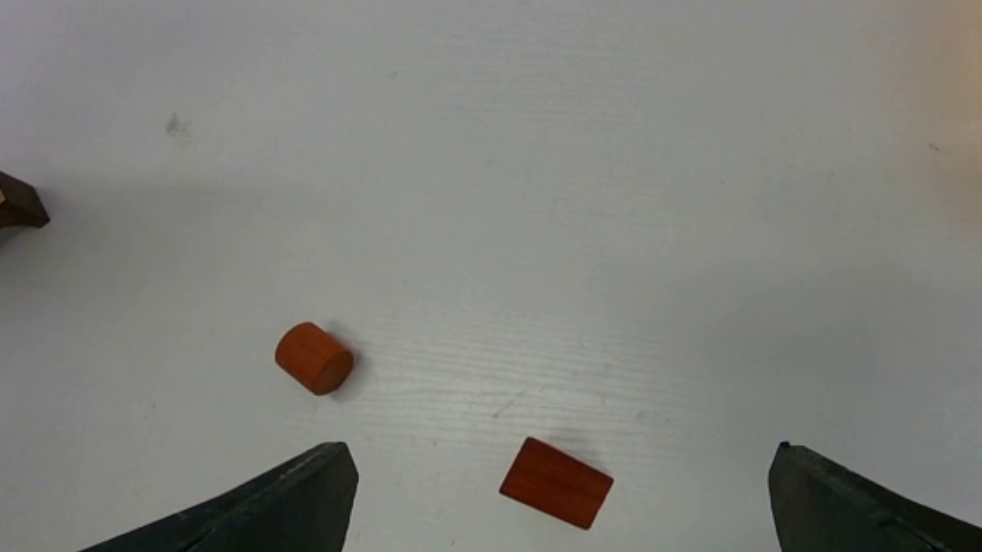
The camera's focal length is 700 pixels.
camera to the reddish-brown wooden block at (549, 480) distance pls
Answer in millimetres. 330 mm.
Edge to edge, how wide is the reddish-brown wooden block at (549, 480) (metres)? 0.029 m.
